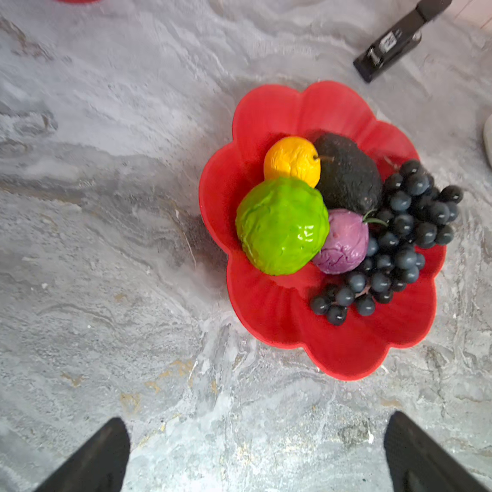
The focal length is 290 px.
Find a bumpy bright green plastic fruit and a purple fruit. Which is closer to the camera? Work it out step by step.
Bumpy bright green plastic fruit: at (283, 228), depth ~ 22.1 cm
Purple fruit: at (340, 256), depth ~ 25.7 cm
Comparison: 22.1 < 25.7
Closer: bumpy bright green plastic fruit
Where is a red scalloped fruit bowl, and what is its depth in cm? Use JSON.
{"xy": [277, 111], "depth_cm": 26.4}
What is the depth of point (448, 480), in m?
0.066
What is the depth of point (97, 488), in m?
0.076
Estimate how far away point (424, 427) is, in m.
0.316
